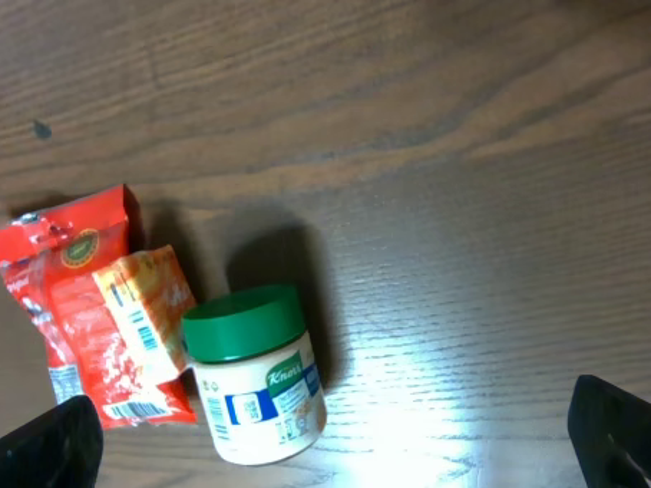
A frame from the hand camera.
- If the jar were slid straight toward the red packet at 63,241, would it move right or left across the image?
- Left
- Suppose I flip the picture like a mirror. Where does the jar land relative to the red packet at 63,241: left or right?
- Left
